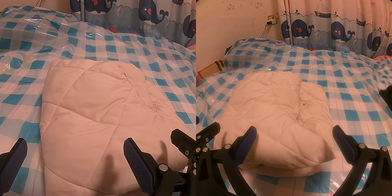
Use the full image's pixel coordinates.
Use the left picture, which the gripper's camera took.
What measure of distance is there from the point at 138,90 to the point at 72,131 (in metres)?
0.144

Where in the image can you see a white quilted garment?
(104, 118)

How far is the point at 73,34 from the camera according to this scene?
69.5 centimetres

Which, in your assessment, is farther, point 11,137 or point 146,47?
point 146,47

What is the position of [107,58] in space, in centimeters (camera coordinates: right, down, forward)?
(5.0, -19.6, 64.7)

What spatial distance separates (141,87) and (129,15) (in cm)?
92.7

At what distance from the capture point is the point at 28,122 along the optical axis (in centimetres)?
28.6

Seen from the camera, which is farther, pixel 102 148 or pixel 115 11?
pixel 115 11

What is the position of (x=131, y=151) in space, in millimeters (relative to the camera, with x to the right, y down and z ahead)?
(29, 43, 103)

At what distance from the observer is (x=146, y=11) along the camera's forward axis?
2.649 ft

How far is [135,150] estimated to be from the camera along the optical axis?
0.098 metres

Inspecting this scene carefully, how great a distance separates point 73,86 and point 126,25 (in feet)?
3.210

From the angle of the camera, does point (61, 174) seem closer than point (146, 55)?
Yes

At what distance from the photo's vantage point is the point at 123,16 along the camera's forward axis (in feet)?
2.968

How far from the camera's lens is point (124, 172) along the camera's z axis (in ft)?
0.455

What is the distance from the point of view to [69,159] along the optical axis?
0.485 ft

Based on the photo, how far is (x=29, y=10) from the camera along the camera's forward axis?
588 millimetres

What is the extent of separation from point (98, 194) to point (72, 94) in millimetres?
146
